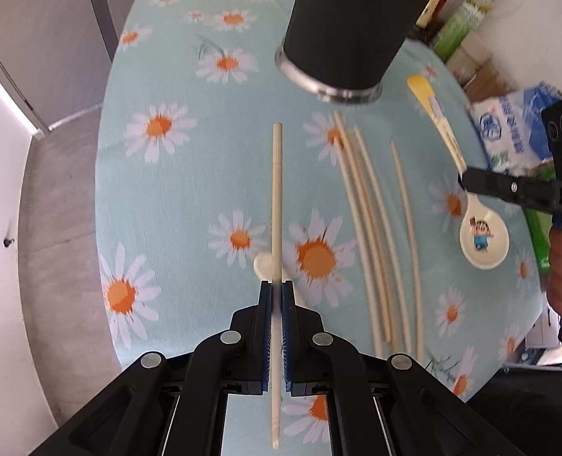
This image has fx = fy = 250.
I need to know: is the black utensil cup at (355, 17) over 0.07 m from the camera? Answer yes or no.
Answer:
Yes.
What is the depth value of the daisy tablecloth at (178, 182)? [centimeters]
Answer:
It's roughly 17.1 cm from the lens.
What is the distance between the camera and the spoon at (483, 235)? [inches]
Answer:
Close to 5.7 in.
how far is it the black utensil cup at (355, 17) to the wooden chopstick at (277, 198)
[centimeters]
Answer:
That's roughly 15.1 cm.
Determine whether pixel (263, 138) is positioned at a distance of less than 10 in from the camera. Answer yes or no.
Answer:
Yes.
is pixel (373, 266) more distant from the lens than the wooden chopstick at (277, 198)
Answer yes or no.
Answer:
Yes.
